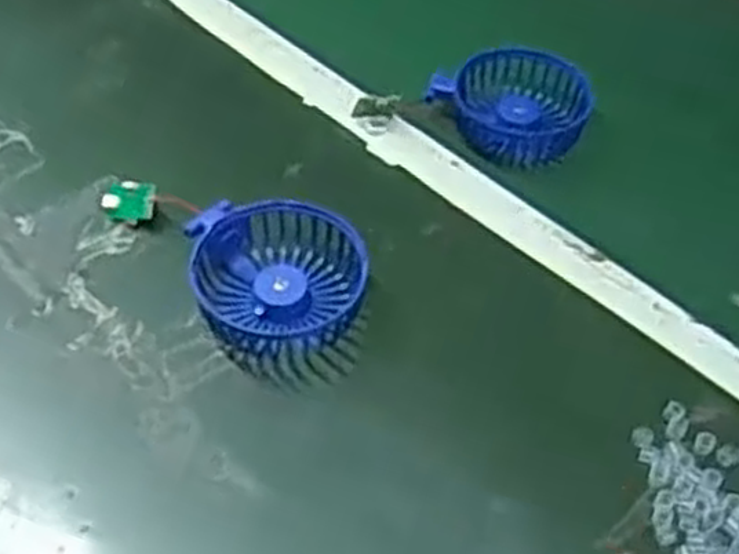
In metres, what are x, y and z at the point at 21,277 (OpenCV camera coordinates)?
(-0.186, 0.000, 0.551)

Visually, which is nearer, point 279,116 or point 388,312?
point 388,312

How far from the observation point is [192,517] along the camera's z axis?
474 mm

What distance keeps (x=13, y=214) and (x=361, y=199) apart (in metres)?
0.196

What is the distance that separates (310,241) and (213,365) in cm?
8.3

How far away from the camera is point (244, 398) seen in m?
0.508

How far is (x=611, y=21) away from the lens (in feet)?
3.056

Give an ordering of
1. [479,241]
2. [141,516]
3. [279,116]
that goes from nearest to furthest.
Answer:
[141,516]
[479,241]
[279,116]

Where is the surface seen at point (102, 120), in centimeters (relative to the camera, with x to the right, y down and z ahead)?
(-16.3, -9.5, 63.1)

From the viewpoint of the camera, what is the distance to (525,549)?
46.5cm

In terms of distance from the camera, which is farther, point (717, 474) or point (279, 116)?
point (279, 116)

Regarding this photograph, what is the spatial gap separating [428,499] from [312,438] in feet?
0.209

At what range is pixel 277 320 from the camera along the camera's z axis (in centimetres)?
52.4

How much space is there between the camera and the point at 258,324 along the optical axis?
0.524m

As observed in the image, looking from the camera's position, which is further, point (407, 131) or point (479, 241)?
point (407, 131)

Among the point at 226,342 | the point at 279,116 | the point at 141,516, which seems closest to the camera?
the point at 141,516

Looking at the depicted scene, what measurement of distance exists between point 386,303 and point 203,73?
0.709 ft

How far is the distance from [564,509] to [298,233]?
19.7cm

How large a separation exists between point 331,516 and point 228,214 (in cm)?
16.8

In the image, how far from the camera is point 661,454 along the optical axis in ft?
1.590

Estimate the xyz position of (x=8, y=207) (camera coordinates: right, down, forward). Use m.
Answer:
(-0.203, -0.039, 0.583)

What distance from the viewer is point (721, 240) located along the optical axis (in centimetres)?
79.4

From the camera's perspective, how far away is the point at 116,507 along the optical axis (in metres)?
0.473
